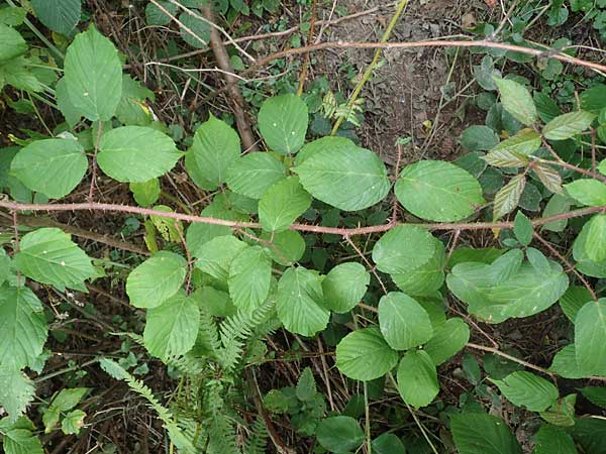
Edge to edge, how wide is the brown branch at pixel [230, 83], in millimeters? around 11 millimeters
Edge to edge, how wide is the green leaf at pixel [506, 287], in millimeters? around 48 millimeters
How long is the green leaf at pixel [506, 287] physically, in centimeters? around 8.6 centimeters
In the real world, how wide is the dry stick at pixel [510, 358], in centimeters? around 0.4 centimeters
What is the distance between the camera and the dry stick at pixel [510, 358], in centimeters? around 69.9 centimeters
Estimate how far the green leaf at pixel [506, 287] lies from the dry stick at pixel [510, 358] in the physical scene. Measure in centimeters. around 15.0 centimeters
